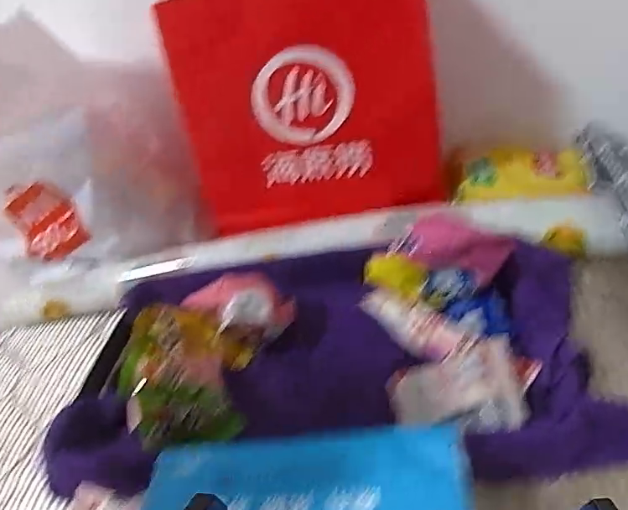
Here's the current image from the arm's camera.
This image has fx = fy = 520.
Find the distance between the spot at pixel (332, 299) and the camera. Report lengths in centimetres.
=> around 41.5 centimetres
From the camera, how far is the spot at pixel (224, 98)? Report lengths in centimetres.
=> around 44.3 centimetres
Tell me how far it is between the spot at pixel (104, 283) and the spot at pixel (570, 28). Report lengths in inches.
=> around 20.7 inches
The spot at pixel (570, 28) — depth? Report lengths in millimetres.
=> around 451 millimetres
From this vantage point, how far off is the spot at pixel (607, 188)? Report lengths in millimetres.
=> around 419 millimetres
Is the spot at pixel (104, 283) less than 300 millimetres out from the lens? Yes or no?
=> no
